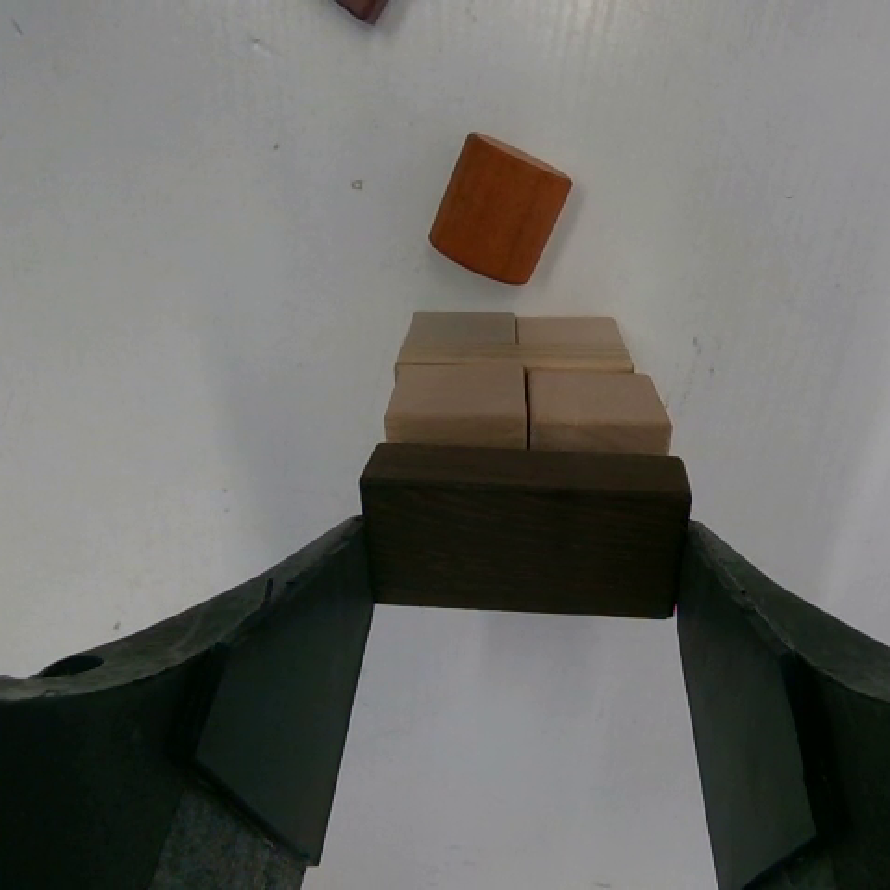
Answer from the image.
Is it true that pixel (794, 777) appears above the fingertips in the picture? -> No
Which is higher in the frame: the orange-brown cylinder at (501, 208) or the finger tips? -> The orange-brown cylinder at (501, 208)
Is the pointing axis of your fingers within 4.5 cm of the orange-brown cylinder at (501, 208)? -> Yes
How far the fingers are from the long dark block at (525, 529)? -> 11 mm
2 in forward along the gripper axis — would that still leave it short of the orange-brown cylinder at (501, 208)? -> Yes
